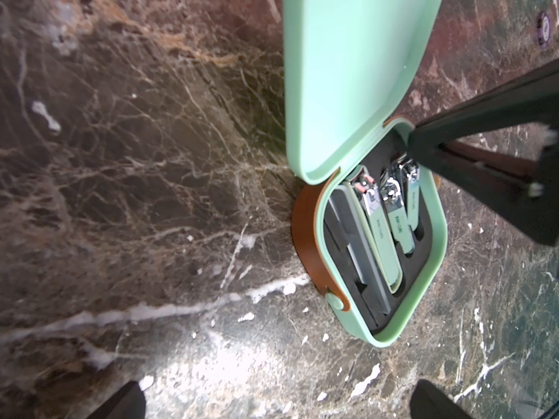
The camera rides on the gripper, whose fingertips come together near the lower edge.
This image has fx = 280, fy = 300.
end effector to the dark tray at (334, 226) axial:
7cm
TCP centering move for the small clipper at (413, 201):
right 9cm; up 3cm
horizontal and vertical TCP correction for the file at (361, 255):
right 5cm; up 1cm
planar fingertip move to the brown strap at (304, 229):
right 1cm; up 3cm
